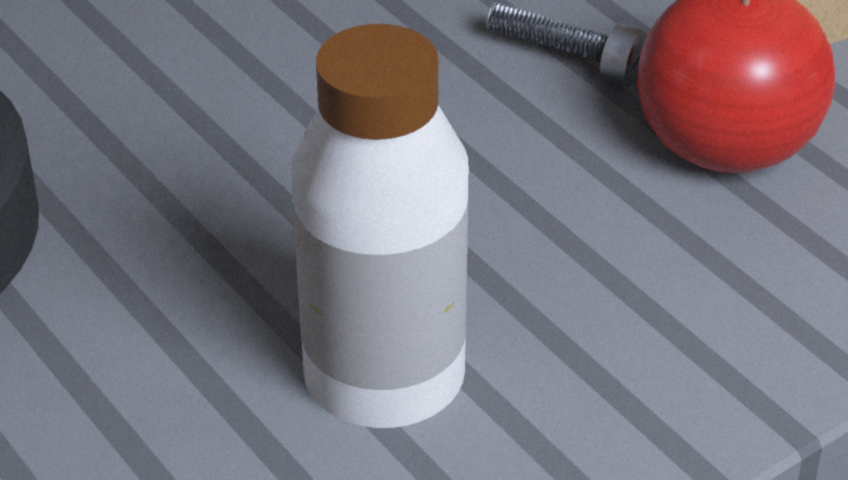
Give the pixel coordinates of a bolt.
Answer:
(575, 40)

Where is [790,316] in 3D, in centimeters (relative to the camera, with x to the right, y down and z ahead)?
(10.6, 2.2, 55.7)

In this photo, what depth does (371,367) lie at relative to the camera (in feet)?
1.671

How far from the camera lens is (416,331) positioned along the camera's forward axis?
1.650ft

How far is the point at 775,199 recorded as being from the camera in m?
0.595

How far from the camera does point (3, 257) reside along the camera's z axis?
555mm

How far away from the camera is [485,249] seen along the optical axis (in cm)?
57.9

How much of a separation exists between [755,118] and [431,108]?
0.453 feet

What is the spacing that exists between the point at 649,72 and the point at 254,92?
135 mm

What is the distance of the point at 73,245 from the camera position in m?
0.580

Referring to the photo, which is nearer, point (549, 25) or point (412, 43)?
point (412, 43)

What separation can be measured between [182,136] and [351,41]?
15.6 cm

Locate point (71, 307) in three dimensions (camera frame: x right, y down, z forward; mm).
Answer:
(-103, 20, 560)

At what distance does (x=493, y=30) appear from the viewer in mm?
650

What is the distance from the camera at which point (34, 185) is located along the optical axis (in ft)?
1.902

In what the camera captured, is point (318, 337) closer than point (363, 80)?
No

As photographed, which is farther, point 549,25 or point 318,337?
point 549,25

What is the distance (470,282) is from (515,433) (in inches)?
2.40
